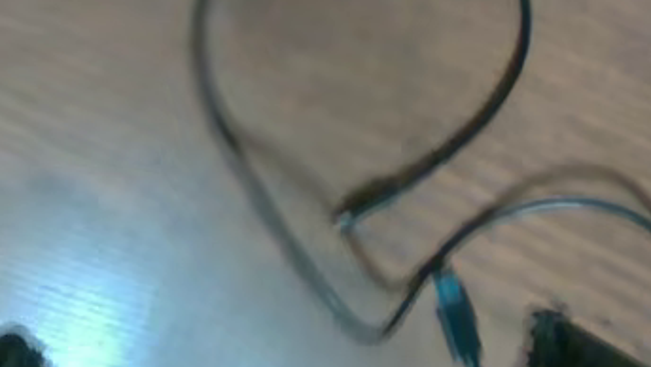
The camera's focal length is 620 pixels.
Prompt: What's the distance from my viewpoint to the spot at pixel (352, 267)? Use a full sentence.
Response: Measured from the camera, the spot at pixel (352, 267) is 29.0 cm away.

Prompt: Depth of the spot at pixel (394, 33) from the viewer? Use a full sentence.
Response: The picture puts the spot at pixel (394, 33) at a depth of 27.8 cm.

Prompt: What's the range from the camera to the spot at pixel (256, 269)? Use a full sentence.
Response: The spot at pixel (256, 269) is at a depth of 28.3 cm.

